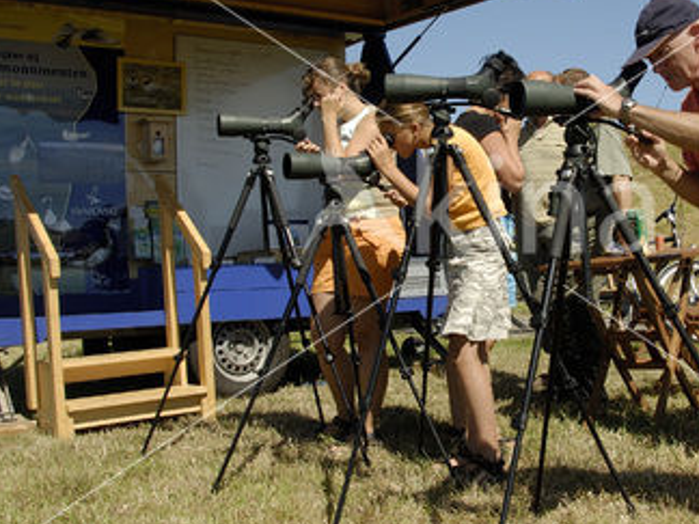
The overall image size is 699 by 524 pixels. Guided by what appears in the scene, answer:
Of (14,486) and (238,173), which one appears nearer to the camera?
(14,486)

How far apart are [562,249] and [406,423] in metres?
2.30

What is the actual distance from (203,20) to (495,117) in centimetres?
347

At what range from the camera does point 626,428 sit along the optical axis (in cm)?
475

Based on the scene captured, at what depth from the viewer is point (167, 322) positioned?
5899 millimetres

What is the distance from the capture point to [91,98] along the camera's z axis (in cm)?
714

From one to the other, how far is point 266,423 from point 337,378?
0.93 metres

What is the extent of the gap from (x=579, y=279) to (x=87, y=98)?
3.77 meters

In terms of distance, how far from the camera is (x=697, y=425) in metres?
4.67

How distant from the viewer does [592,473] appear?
394cm

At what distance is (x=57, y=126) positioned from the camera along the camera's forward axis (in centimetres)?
706

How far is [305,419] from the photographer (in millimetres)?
5511

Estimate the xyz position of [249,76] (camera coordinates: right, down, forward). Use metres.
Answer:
(-0.77, -1.45, 7.58)

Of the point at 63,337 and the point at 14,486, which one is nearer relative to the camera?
the point at 14,486

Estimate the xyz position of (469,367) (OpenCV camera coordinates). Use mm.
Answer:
(494, 435, 3954)

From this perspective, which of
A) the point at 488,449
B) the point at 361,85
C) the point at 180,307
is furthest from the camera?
the point at 180,307

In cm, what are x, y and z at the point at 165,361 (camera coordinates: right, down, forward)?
(-106, 57, 585)

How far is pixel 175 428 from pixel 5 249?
2170mm

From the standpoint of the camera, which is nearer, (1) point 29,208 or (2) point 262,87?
(1) point 29,208

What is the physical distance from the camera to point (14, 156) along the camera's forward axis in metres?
6.93

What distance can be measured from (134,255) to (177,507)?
366 cm

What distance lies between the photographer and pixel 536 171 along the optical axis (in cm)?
616

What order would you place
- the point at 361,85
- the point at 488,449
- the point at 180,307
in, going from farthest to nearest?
the point at 180,307 > the point at 361,85 > the point at 488,449
